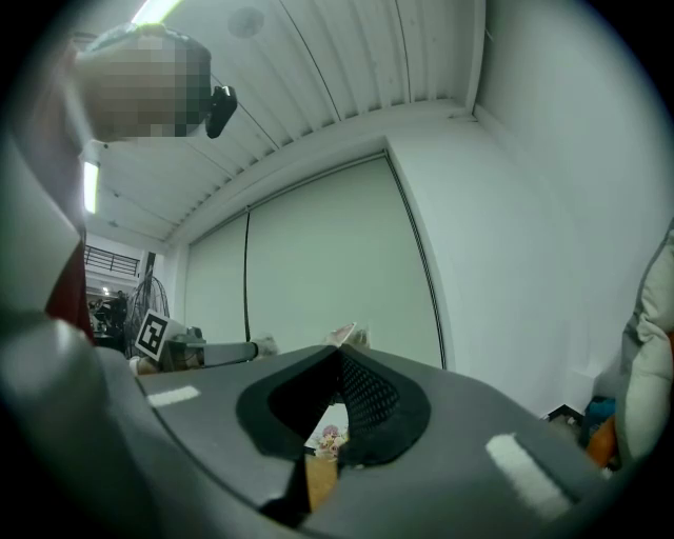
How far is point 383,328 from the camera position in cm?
103.1

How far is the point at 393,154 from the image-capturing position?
1.147 m

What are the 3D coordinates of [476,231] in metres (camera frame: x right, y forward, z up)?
(0.844, 0.782, 0.211)

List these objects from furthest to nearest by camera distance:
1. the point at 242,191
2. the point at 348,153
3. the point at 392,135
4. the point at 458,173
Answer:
the point at 242,191
the point at 348,153
the point at 392,135
the point at 458,173

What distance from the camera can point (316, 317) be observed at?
1.210 m

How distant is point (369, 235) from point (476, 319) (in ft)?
3.007

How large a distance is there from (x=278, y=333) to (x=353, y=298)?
0.746 m

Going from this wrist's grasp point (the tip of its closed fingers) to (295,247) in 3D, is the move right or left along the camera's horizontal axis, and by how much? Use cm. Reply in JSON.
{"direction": "left", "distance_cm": 39.1}

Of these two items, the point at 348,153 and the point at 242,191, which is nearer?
the point at 348,153

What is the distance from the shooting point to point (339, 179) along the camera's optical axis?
1445 mm

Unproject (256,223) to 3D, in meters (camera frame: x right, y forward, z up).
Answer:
(-0.963, 1.711, 0.491)

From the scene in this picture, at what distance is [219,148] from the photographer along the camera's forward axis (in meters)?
1.232

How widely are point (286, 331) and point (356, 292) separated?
690mm

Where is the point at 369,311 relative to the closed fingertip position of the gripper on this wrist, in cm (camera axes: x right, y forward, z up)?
(22.3, 98.5, -27.0)

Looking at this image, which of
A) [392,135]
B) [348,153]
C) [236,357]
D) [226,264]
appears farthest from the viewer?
[226,264]

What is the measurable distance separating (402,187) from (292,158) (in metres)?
1.119

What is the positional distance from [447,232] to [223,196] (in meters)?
2.416

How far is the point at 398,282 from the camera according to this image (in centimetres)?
106.8

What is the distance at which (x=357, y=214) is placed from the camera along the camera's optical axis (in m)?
1.294

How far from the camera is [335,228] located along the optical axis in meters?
1.331

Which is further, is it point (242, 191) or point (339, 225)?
point (242, 191)

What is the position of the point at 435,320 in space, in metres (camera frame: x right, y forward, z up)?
(0.643, 0.931, -0.366)

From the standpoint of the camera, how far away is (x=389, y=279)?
1095mm

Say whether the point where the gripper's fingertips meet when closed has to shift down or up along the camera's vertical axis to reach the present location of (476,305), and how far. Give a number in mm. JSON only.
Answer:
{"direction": "down", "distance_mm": 172}

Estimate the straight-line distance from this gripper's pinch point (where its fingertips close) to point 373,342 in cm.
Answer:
107.2

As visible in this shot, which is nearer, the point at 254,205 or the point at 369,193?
the point at 369,193

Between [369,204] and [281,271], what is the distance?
0.977m
